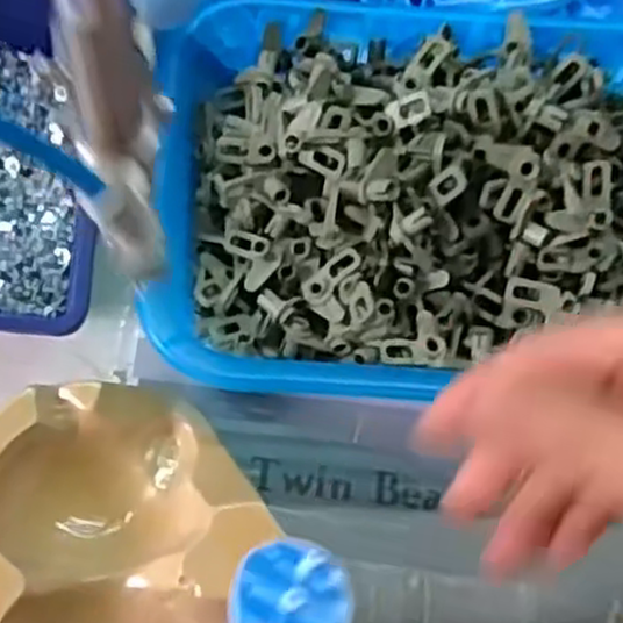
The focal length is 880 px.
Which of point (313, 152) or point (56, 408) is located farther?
point (313, 152)

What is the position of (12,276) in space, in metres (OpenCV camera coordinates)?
(-0.134, -0.016, 0.387)

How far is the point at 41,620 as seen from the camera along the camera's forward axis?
1.002ft

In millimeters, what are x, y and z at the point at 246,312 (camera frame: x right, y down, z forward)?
(-28, 1, 383)

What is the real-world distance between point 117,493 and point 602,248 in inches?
8.55

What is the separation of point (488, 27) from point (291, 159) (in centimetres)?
11.8

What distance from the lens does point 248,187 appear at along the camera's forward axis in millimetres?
382

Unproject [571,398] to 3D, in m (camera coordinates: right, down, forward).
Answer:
(0.072, 0.025, 0.255)

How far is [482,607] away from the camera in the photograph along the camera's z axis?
0.37 meters

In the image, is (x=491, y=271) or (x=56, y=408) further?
(x=491, y=271)

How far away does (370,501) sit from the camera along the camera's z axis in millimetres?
389

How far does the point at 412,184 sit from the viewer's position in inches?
14.45

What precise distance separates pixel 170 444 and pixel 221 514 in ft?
0.19

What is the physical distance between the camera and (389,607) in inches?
14.49

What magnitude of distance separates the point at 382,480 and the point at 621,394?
159 millimetres

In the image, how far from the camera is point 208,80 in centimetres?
44.0

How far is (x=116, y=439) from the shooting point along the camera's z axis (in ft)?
1.16

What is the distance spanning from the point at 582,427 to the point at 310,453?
0.518ft

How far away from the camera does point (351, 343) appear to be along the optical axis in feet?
1.20
